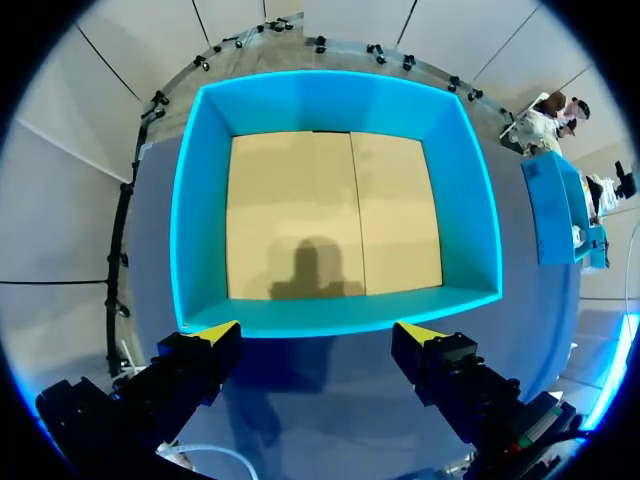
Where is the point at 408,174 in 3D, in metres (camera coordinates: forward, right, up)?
(0.337, 0.160, 0.125)

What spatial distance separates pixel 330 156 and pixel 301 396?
16.23 inches

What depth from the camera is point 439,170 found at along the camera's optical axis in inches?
12.04

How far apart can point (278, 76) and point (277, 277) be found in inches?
11.15

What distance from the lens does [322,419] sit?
293 millimetres

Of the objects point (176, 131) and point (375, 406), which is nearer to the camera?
point (375, 406)

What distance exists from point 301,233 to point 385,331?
209 mm

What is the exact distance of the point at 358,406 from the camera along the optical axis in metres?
0.299

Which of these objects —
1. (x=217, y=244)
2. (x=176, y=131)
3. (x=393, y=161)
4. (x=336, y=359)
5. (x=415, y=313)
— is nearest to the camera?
(x=415, y=313)

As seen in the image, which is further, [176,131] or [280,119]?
[176,131]

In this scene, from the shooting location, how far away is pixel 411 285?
320 millimetres

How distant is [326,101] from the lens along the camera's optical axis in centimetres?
25.5

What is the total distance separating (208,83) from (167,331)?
1.837 meters

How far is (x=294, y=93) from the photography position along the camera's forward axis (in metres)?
0.234

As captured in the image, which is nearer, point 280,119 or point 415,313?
point 415,313

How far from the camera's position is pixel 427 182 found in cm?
33.8

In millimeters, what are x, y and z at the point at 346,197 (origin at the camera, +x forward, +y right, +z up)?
(326, 45, 75)

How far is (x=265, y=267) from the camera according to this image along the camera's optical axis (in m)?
0.311

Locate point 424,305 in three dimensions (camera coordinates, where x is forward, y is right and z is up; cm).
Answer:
(21.1, 12.0, -6.9)

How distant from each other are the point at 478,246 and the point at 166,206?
0.511m

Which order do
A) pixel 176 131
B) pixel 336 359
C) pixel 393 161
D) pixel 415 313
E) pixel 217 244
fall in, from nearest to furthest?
pixel 415 313
pixel 217 244
pixel 336 359
pixel 393 161
pixel 176 131

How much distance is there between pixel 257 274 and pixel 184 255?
0.134 m

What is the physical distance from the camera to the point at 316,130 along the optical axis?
1.091 feet
